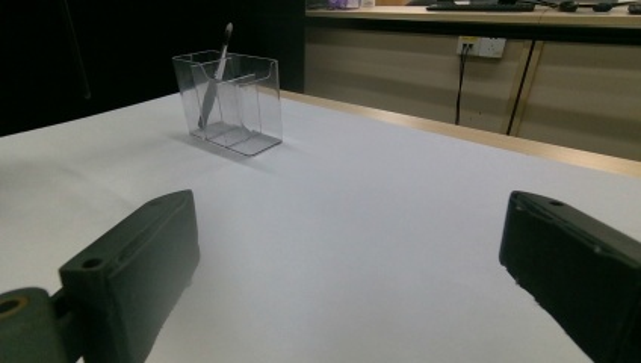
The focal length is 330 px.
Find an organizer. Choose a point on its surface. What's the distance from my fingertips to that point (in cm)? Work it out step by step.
Where the fingertips would meet: pixel (345, 206), depth ~ 11.2 cm
Organizer: pixel (230, 91), depth ~ 35.4 cm
Forward = object depth - fingertip depth = 35.4 - 11.2 = 24.2 cm
Right of the fingertips ~ -10.5 cm
Down from the fingertips ~ -10.6 cm
Distance = sqrt(forward**2 + right**2 + down**2) = sqrt(24.2**2 + (-10.5)**2 + (-10.6)**2) = 28.4 cm
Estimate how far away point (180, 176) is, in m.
0.352
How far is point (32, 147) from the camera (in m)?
0.422
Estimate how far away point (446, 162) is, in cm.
36.6
